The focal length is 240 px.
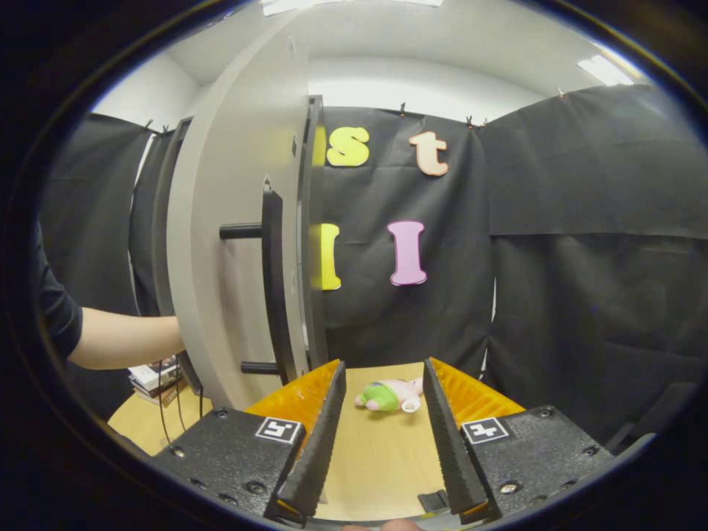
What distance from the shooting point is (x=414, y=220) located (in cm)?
94.3

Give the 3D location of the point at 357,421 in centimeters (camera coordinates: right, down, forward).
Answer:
(-0.7, 50.6, 54.1)

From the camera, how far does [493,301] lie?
37.41 inches

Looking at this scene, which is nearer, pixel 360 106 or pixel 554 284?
pixel 554 284

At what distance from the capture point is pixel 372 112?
90.6cm

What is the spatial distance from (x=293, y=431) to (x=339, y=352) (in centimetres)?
101.9

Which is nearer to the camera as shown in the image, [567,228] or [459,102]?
[567,228]

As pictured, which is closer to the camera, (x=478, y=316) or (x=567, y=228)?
(x=567, y=228)

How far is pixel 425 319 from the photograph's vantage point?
98.4 centimetres

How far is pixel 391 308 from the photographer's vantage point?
3.224 feet

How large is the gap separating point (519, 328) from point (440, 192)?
747mm

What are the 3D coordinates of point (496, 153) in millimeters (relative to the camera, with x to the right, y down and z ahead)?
(604, -569, 787)

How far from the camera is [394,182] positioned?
93.6cm

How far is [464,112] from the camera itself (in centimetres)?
86.5

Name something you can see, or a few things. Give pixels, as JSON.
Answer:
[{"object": "dark bar handle", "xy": [272, 287]}, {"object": "grey cabinet door", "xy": [234, 243]}, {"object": "wooden bench", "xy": [374, 457]}]

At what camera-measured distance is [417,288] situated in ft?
3.187

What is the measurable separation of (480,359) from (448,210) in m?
0.859

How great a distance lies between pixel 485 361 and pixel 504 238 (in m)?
0.720
